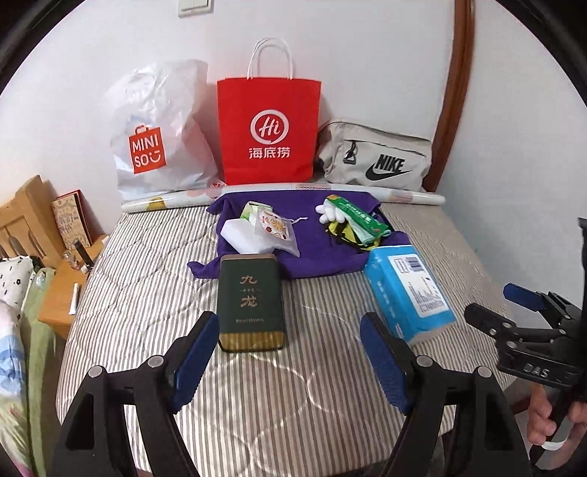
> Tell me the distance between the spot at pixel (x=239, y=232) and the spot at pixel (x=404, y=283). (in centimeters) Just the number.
26.5
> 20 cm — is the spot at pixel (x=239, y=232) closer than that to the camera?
No.
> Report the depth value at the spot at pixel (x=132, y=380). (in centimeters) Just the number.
5.7
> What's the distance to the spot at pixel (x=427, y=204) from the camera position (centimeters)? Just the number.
60.6
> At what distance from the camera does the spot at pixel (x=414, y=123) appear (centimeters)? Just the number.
63.1
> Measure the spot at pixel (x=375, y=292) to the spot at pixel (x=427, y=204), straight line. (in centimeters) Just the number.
42.6
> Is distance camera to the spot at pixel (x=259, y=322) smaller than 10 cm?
No.
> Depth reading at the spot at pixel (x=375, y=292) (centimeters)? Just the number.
34.6
